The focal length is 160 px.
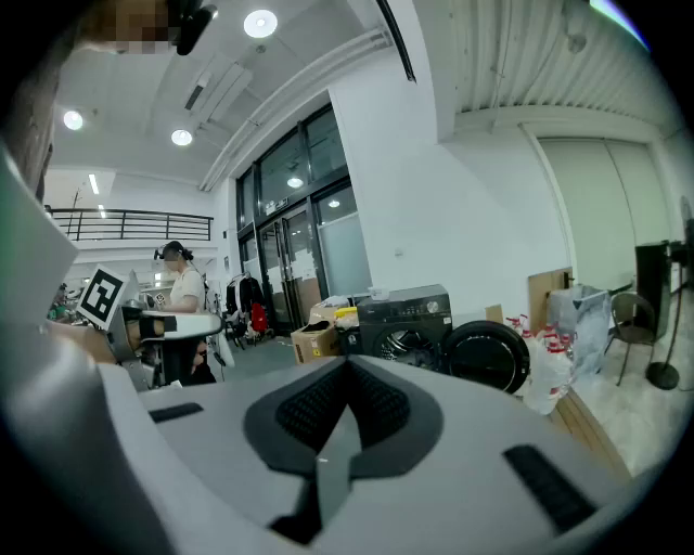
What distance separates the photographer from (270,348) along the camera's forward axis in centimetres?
265.7

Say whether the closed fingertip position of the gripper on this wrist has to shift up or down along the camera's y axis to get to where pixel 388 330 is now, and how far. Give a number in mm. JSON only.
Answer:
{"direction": "down", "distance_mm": 292}

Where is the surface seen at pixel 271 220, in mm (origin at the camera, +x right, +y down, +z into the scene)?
(-1567, -1147, 3127)

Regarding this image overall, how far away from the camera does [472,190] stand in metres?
1.327

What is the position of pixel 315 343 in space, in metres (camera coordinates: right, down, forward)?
(-0.346, 0.735, 1.679)

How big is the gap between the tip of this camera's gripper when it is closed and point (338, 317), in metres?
1.816

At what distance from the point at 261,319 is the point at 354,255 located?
2.229 metres

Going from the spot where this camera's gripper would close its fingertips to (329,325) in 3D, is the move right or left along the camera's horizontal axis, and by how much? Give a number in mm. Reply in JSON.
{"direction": "left", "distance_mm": 214}

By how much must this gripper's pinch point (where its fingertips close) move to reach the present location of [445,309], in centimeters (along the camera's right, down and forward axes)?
(56.5, 14.0, 72.9)

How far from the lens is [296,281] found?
294.3 cm

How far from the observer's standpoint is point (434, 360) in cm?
87.9

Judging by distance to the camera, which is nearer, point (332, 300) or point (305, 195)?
point (332, 300)

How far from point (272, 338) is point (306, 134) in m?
4.399

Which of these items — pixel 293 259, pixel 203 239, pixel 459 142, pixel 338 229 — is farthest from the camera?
pixel 203 239

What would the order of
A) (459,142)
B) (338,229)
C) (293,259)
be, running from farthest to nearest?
(293,259)
(338,229)
(459,142)

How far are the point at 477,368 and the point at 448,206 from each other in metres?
1.508

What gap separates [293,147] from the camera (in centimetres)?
288.6

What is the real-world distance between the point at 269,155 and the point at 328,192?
2367 millimetres

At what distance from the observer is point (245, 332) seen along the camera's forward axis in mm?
2922

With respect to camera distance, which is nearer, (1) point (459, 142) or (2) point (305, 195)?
(1) point (459, 142)

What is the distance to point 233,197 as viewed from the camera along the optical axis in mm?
3649

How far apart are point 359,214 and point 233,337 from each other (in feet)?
11.203

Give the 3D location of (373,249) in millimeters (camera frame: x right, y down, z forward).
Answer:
(313, -303, 1887)

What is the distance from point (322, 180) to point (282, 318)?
2.743 m

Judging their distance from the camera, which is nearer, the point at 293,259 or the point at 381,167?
the point at 381,167

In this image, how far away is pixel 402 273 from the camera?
1765 millimetres

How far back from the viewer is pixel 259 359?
7.343 feet
